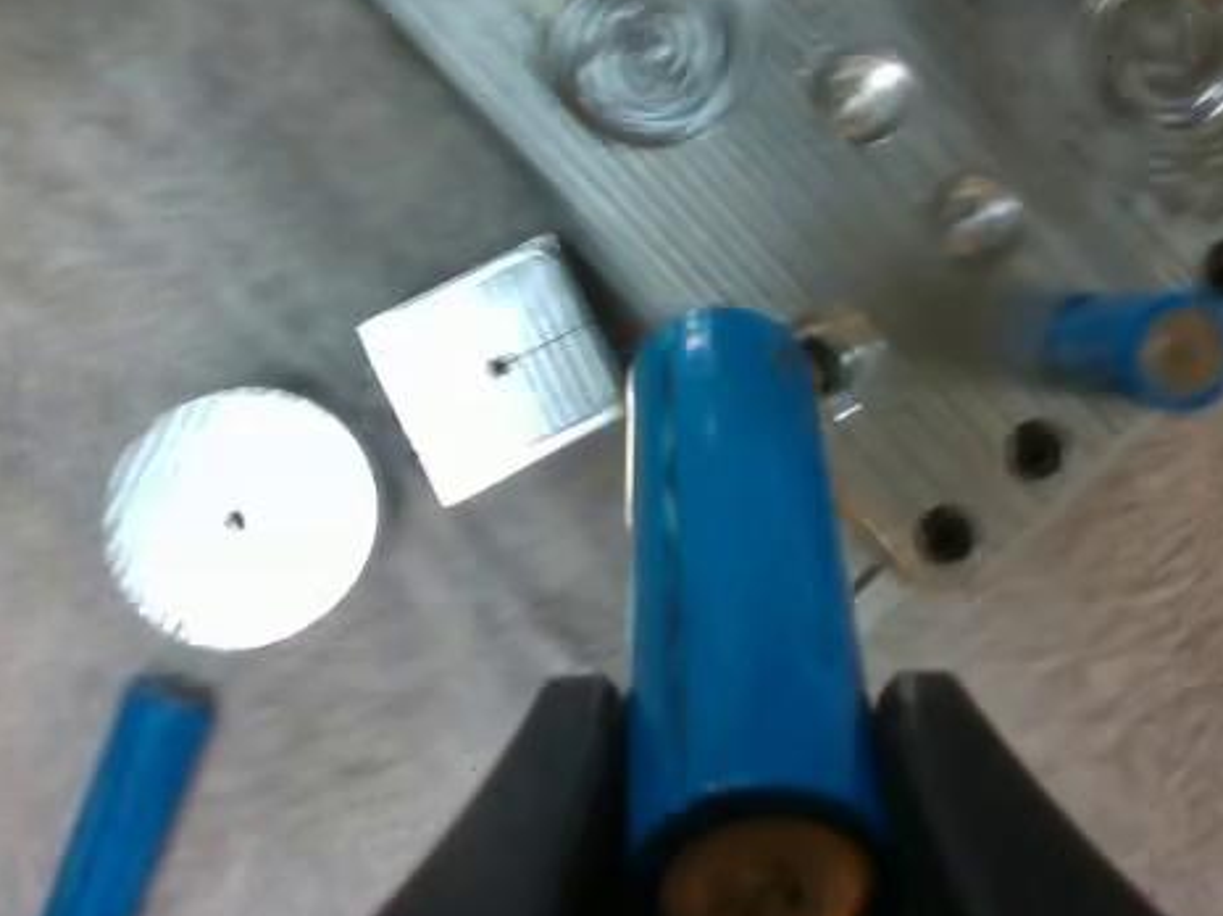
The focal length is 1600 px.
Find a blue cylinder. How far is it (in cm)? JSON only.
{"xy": [151, 762], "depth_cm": 31.8}
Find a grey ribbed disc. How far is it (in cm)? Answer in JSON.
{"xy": [238, 525], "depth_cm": 30.6}
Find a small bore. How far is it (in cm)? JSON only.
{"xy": [945, 533], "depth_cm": 28.2}
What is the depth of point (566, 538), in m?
0.334
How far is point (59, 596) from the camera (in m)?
0.331
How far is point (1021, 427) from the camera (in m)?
0.282
